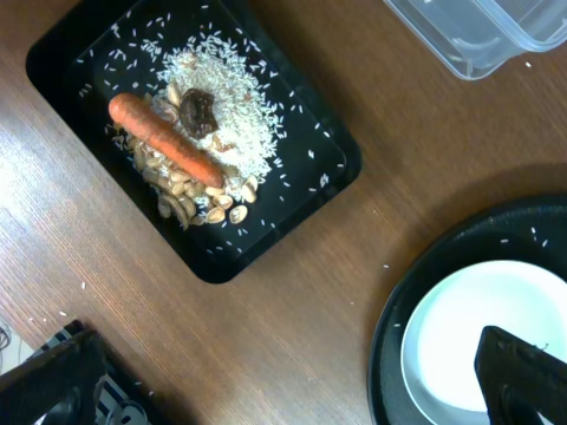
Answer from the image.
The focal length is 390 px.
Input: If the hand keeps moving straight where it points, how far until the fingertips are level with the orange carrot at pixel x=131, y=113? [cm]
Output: 27.1
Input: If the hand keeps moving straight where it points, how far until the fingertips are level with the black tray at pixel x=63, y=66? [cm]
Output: 31.7
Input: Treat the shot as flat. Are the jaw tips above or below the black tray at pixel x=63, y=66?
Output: below
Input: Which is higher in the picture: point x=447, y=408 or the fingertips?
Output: the fingertips
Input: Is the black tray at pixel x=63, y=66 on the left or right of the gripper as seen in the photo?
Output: left
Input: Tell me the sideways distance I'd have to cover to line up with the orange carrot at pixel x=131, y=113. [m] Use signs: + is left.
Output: 0.144
